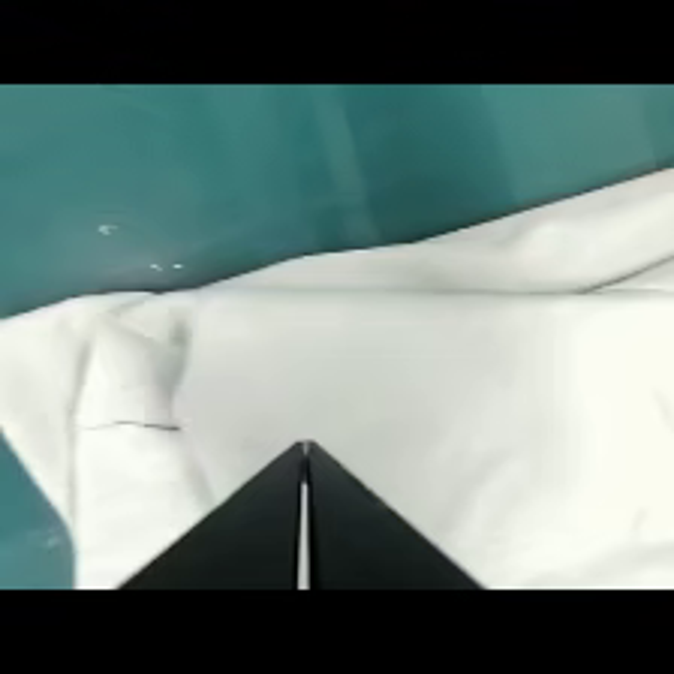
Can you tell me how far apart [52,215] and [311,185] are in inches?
3.96

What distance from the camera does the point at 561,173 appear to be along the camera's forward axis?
30.3 centimetres

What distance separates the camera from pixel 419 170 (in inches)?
11.52

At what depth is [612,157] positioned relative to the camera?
0.303m

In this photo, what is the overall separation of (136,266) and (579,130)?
191mm

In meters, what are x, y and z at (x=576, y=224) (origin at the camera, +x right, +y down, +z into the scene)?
(0.106, -0.050, 0.292)

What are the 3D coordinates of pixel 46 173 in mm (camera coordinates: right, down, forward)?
(-103, -67, 277)

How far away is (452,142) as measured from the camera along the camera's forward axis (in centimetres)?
29.5

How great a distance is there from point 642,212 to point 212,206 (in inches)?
6.83

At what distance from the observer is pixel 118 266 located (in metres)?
0.280

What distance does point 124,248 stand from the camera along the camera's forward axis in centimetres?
28.0

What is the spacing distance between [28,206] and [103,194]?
2.9cm

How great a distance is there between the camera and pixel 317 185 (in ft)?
0.941

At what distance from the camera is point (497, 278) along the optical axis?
0.288 metres

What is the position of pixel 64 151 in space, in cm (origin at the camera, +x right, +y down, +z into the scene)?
(-9.6, -7.6, 27.7)

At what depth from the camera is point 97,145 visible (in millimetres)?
277

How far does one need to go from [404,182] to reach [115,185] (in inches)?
4.48
